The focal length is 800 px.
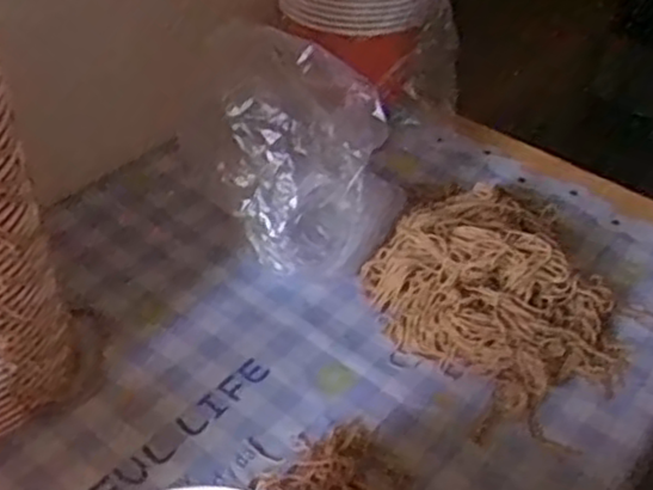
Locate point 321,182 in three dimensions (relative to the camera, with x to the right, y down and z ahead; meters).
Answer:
(-0.004, -0.055, 0.705)

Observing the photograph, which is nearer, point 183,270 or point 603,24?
point 183,270

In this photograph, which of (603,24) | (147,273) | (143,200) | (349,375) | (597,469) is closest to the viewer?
(597,469)

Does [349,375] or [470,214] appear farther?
[470,214]

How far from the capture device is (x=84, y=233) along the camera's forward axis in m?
0.78

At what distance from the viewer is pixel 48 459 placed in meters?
0.60

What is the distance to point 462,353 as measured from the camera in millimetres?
673

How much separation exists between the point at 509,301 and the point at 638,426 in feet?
0.48

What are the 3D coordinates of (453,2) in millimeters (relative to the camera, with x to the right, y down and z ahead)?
(151, -288, 945)

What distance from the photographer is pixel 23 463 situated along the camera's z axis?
23.46 inches

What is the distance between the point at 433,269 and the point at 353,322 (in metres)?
0.09

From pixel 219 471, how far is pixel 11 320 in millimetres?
184

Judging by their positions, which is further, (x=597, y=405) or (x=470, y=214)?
(x=470, y=214)

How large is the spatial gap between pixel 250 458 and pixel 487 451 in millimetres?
185

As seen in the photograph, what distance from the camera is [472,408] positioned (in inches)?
25.66

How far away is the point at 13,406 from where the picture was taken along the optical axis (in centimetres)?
59.7

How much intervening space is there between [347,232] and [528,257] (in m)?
0.16

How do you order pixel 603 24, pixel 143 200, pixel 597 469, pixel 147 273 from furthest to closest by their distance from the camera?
pixel 603 24 → pixel 143 200 → pixel 147 273 → pixel 597 469

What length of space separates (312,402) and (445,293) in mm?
153

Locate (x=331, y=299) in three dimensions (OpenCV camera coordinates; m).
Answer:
(0.004, 0.050, 0.739)

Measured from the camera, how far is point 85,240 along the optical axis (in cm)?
77.5

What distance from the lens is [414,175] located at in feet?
3.04

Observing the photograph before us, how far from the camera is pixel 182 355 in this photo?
687mm
